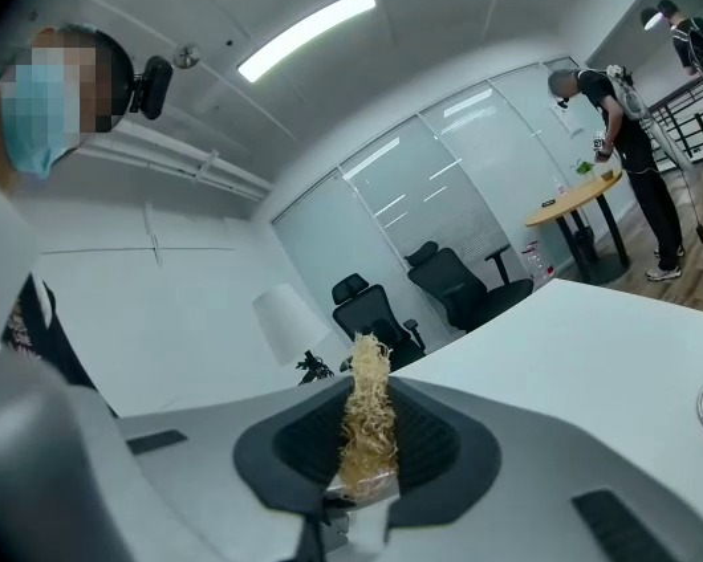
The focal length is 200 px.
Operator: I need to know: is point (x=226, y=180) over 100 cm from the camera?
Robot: yep
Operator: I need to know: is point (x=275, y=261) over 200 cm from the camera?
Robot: yep
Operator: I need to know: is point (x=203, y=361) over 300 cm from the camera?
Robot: nope
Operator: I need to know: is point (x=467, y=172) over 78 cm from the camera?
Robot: yep
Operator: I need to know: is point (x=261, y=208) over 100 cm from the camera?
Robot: yep
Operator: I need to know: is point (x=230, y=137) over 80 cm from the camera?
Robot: yep
